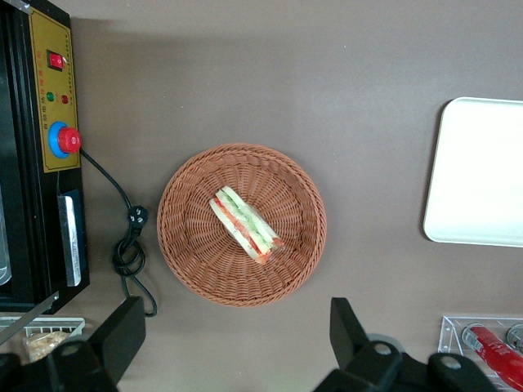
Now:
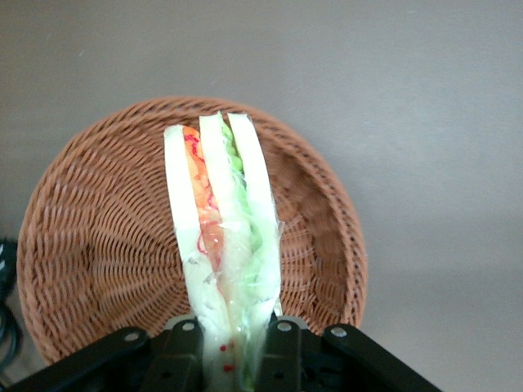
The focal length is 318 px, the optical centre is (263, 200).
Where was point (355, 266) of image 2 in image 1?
[321, 227]
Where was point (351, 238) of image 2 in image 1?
[320, 214]
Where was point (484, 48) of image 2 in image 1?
[397, 118]
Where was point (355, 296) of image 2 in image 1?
[320, 241]
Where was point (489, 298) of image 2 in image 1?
[389, 246]
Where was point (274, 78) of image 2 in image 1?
[286, 127]
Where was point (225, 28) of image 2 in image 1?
[262, 98]
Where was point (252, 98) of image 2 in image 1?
[274, 137]
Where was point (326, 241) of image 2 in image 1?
[308, 214]
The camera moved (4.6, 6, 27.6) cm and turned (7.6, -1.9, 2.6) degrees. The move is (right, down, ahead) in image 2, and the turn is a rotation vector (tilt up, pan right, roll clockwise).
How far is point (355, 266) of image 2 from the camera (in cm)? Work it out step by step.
Match in image 1: (321, 227)
Lens distortion: small
With the camera's turn undone = (321, 227) rotated by (-7.6, 1.9, -2.6) degrees = (335, 268)
Disparity in x = 335 − 355 = -20 px
Pixels from centre = 335 − 263 = 72 px
Depth = (focal length × move right − pixels from centre × move ahead) ÷ disparity = (318 × 4.6 − 72 × 27.6) ÷ (-20) = (1462.8 − 1987.2) ÷ (-20) = -524.4 ÷ (-20) = 26.2 cm
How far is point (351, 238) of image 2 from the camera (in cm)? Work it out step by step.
Match in image 1: (320, 214)
Lens distortion: small
With the camera's turn undone = (320, 214) rotated by (-7.6, 1.9, -2.6) degrees = (333, 254)
Disparity in x = 333 − 351 = -18 px
Pixels from centre = 333 − 263 = 70 px
Depth = (focal length × move right − pixels from centre × move ahead) ÷ disparity = (318 × 4.6 − 70 × 27.6) ÷ (-18) = (1462.8 − 1932) ÷ (-18) = -469.2 ÷ (-18) = 26.1 cm
